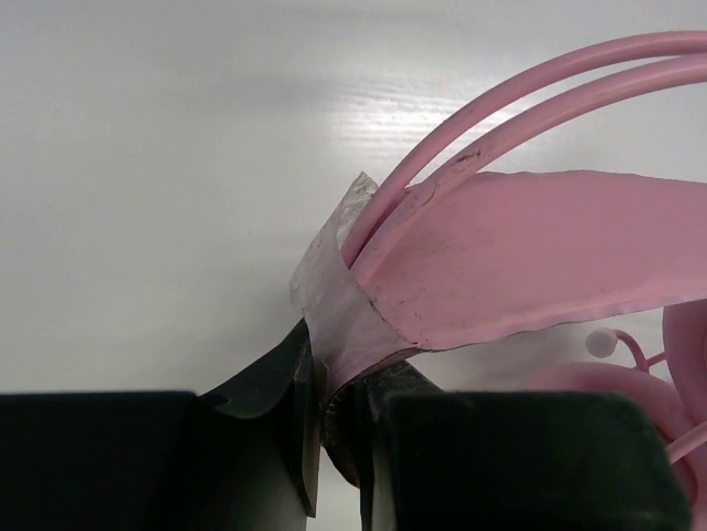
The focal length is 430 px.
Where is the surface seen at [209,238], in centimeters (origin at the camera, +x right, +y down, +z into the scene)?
(-8.2, -1.9, 24.0)

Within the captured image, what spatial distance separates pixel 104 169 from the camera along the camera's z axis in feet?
0.76

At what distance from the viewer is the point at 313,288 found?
11.0 centimetres

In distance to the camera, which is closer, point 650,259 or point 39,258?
point 650,259

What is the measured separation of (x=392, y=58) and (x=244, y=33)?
0.271 ft

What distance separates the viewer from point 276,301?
9.75 inches

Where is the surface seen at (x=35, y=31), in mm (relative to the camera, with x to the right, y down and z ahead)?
(-165, -124, 221)

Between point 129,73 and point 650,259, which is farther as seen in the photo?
point 129,73

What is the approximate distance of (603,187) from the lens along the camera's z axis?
4.21 inches

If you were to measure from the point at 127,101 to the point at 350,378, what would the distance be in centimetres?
21.7

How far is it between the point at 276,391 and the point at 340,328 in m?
0.02

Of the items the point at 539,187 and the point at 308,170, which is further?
the point at 308,170

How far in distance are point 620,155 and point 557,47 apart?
77mm

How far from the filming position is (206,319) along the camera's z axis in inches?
9.58

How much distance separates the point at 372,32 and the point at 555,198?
18.4 cm

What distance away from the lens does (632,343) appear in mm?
281

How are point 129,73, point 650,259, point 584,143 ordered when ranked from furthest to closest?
point 584,143 > point 129,73 > point 650,259

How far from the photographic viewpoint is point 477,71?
251 millimetres

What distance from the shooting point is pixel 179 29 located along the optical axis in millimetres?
229

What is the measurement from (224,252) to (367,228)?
0.521ft

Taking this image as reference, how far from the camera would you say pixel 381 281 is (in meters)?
0.10

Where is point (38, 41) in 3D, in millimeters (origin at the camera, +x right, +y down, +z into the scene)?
(-165, -119, 221)

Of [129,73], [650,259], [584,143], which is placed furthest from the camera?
[584,143]
